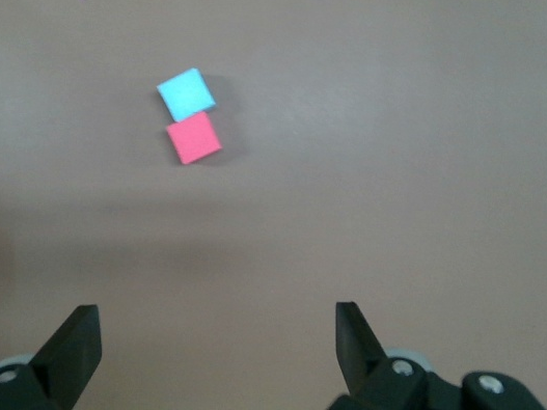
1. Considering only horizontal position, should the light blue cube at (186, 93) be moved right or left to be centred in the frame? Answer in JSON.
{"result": "right"}
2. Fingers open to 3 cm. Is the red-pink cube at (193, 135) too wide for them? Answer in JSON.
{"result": true}
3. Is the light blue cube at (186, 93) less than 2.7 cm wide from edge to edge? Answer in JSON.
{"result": false}
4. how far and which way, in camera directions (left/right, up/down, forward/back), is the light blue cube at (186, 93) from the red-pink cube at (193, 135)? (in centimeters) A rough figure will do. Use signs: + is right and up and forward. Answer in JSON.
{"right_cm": -1, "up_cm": 6, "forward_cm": 0}
